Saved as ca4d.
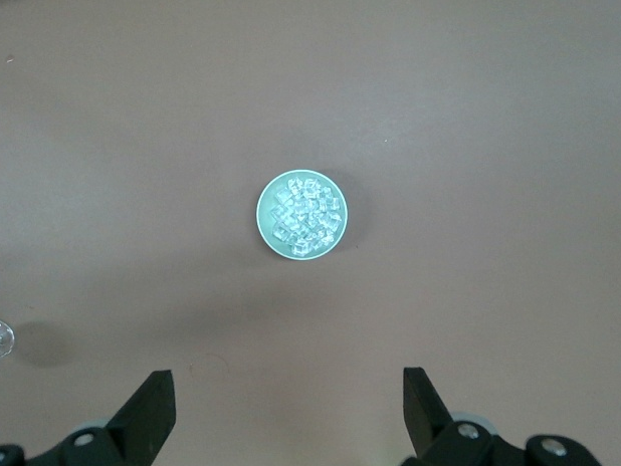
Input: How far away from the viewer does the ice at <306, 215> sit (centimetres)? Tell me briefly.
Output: 59.1 cm, roughly.
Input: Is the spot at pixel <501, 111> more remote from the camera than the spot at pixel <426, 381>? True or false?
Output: True
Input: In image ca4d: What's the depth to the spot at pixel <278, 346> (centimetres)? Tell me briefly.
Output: The depth is 65.5 cm.
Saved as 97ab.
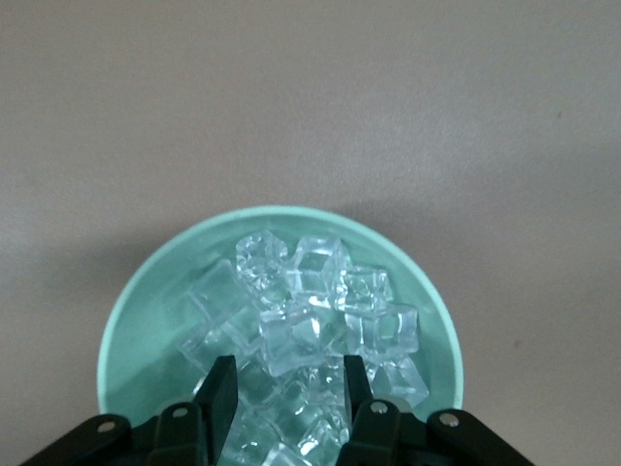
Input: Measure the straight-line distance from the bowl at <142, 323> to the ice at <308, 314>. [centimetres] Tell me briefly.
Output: Just about 7.0 cm.
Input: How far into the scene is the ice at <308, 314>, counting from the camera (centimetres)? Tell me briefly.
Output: It's 17.7 cm away.
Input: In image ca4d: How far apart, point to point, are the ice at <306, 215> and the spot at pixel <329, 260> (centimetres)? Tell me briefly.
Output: Close to 9.1 cm.
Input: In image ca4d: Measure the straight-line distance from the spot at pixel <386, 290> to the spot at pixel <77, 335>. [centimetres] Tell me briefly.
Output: About 52.7 cm, straight-line.
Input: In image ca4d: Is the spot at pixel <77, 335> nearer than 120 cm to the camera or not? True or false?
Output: True
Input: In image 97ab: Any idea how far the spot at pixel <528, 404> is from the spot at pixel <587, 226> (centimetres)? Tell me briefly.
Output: I get 9.4 cm.
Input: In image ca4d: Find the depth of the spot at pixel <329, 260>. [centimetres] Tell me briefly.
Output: Roughly 63.4 cm.
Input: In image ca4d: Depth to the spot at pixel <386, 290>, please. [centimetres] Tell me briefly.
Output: I'd estimate 64.0 cm.
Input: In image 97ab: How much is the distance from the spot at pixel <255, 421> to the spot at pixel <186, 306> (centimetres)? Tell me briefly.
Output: It's about 6.2 cm.
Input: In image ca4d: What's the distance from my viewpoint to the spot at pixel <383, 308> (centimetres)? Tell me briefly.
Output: That's 64.4 cm.
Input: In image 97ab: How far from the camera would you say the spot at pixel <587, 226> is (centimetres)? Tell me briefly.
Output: The spot at pixel <587, 226> sits about 18.7 cm away.
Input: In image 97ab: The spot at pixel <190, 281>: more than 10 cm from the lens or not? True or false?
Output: True
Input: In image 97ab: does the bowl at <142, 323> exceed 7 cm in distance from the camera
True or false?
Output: True
